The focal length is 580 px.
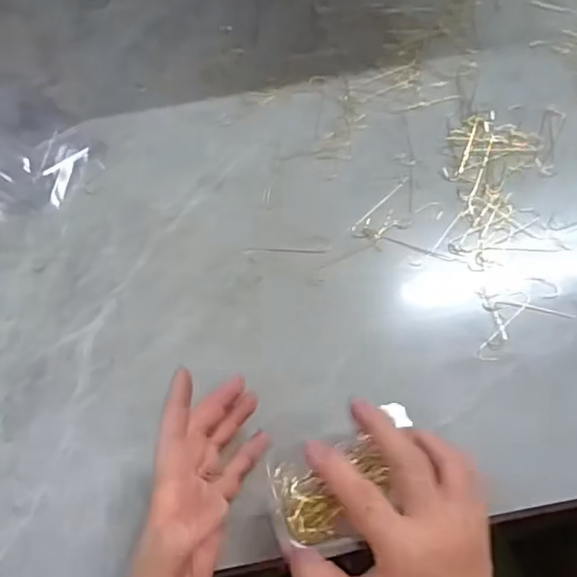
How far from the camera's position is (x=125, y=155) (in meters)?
0.494

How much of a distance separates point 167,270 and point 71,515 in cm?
19.0

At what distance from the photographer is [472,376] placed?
407mm

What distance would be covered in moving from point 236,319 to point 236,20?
28.2 cm

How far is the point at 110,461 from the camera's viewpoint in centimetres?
37.4

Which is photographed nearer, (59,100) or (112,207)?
(112,207)

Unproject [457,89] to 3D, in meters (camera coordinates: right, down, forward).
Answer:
(0.139, -0.157, 0.526)

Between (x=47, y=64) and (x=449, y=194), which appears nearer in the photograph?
(x=449, y=194)

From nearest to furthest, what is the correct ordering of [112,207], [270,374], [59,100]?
[270,374]
[112,207]
[59,100]

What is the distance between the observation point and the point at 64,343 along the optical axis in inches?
16.59

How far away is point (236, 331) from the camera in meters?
0.424

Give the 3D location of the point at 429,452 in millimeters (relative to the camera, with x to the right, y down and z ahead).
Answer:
(77, 92, 308)

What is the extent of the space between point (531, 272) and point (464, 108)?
156mm

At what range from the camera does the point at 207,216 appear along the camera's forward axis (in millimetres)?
471

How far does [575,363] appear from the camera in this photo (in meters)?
0.410

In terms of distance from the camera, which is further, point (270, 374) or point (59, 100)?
point (59, 100)

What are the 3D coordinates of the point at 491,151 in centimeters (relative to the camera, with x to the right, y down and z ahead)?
(16.2, -10.2, 49.6)

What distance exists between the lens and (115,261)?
45.3 cm

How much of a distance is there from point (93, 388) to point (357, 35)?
38.0 cm

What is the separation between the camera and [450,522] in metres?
0.287

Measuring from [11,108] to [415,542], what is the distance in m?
0.469

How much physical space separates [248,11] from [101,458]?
0.407 meters

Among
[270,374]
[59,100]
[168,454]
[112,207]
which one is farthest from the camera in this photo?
[59,100]
